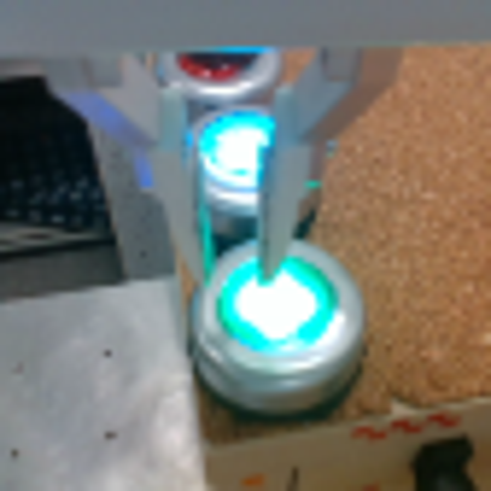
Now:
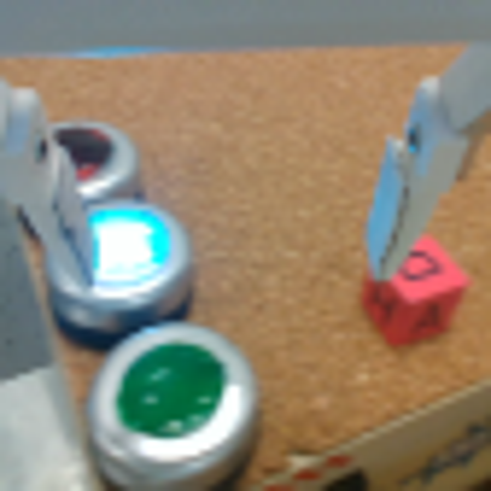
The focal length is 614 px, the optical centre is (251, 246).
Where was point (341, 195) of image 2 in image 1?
out of view
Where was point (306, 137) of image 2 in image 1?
[470, 69]
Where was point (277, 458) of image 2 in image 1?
[377, 400]
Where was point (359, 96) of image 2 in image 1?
out of view
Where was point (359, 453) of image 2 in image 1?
[467, 415]
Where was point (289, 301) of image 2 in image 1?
[417, 241]
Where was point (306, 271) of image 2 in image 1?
[443, 214]
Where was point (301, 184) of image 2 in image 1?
[454, 119]
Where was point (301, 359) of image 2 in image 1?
[419, 304]
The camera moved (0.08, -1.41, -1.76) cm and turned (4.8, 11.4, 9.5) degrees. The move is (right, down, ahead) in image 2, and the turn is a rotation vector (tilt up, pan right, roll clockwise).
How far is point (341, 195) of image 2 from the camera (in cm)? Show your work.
Same point in image 1: out of view, so can't triangulate
Estimated depth: about 37.7 cm
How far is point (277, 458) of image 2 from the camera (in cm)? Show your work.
Same point in image 1: (377, 400)
Lens distortion: small
With the camera's turn undone = (377, 400) rotated by (-4.8, -11.4, -9.5) degrees = (283, 438)
Parallax in y = 438 - 458 = -20 px
Pixels from centre = 438 - 246 = 192 px
Depth = (focal length * move down - pixels from centre * move ahead) / parallax = (614 * (-1.41) - 192 * (-1.76)) / (-20) = (-865.74 - (-337.92)) / (-20) = -527.82 / (-20) = 26.4 cm
